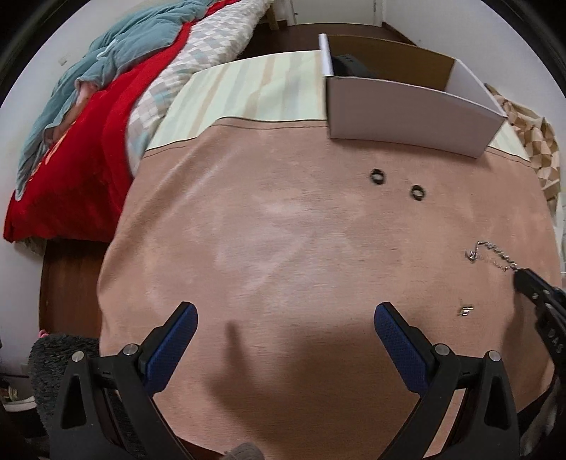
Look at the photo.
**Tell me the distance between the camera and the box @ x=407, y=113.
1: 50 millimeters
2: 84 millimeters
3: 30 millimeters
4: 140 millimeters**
4

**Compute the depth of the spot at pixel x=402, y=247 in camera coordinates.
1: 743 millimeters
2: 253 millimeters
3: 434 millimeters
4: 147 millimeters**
4

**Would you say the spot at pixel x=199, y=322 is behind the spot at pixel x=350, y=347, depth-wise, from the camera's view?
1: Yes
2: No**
1

